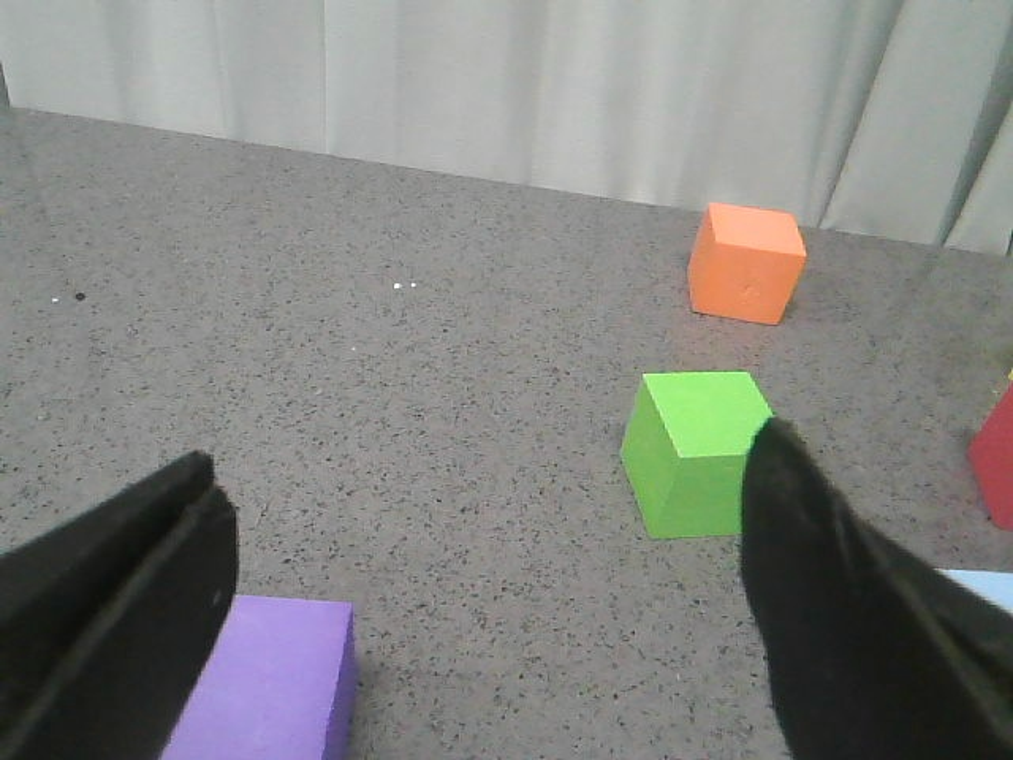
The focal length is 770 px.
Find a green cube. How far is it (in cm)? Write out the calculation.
Location: (694, 423)
Edge pixels: (697, 372), (697, 535)
Size in pixels = 535 - 372 = 163 px
True size ~ 8.4 cm
Distance from the camera = focal length * true size / size in pixels = 770 * 8.4 / 163 = 39.7 cm
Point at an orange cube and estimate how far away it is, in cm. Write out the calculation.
Location: (747, 260)
Edge pixels: (737, 319), (756, 208)
Size in pixels = sqrt((756 - 737)**2 + (319 - 208)**2) = 113 px
True size ~ 8.2 cm
Distance from the camera = focal length * true size / size in pixels = 770 * 8.2 / 113 = 55.9 cm
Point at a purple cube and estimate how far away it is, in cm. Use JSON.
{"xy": [273, 697], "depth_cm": 26.1}
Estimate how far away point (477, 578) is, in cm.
37.4
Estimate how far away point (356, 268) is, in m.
0.57
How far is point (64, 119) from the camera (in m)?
0.70
